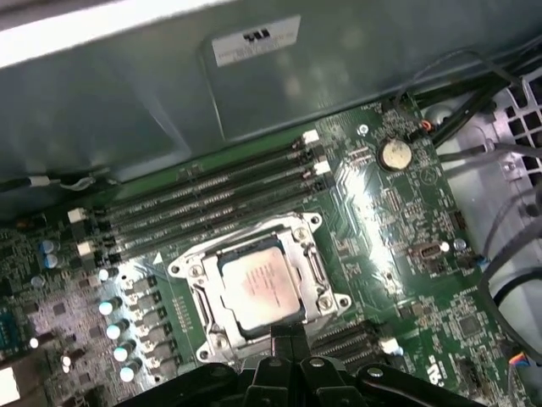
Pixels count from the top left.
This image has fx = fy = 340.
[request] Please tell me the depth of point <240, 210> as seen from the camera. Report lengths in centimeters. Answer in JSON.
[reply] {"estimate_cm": 21.5}
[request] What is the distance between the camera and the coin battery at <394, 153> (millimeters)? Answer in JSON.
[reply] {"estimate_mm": 221}
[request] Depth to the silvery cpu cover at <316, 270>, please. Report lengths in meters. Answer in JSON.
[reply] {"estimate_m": 0.211}
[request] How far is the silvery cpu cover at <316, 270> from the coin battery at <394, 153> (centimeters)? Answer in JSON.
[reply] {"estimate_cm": 9.2}
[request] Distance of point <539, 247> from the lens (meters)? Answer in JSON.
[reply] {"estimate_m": 0.241}
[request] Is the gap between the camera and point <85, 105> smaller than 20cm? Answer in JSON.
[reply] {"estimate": true}
